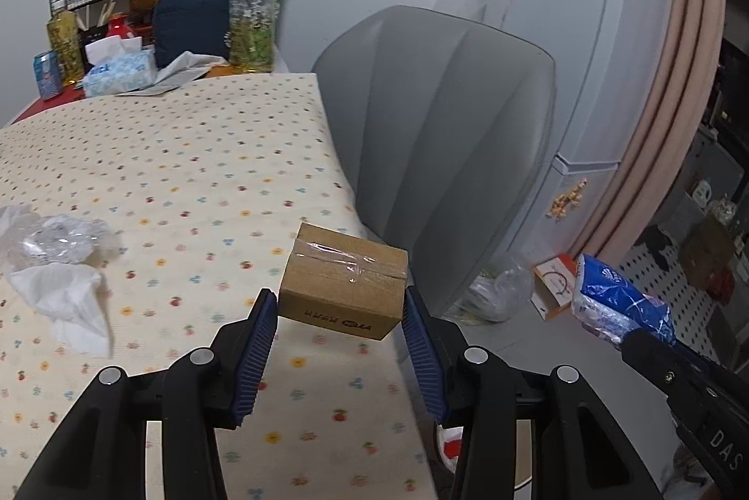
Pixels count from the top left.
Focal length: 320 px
Q: which is nearer, the navy bag at pixel (193, 14) or the small cardboard box at pixel (341, 282)
A: The small cardboard box
Q: Any idea how wide the small cardboard box at pixel (341, 282) is? A rough figure will do. Spell it out.
A: Four centimetres
Q: If you stretched a string from the navy bag at pixel (193, 14) straight to the small cardboard box at pixel (341, 282), how long would it be? A rough figure will do. Spell it out.
A: Sixty-five centimetres
